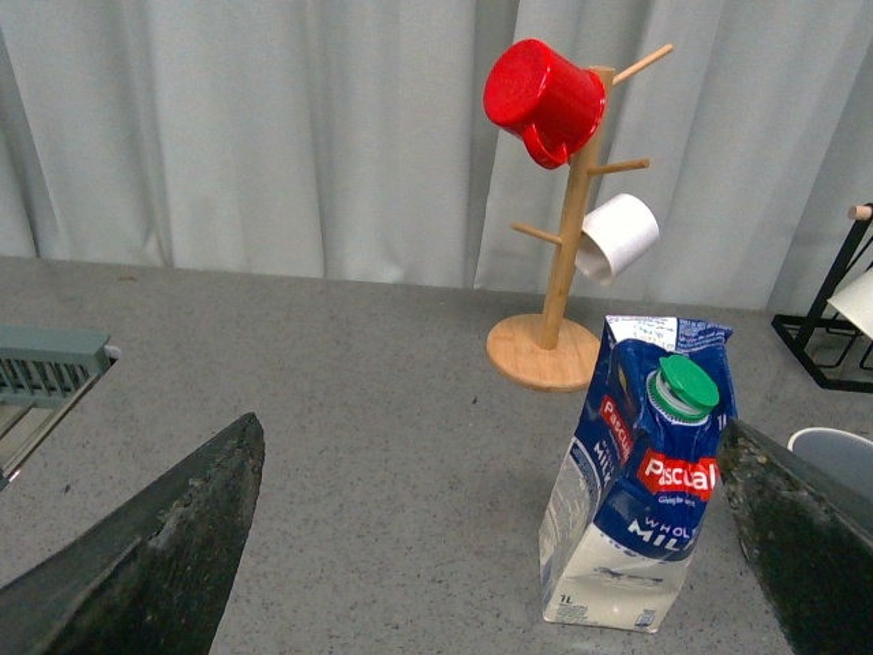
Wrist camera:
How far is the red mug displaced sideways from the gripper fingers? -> Right 7.2 cm.
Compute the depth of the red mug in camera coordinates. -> 39.6 cm.
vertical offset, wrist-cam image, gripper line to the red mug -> Up 1.7 cm.
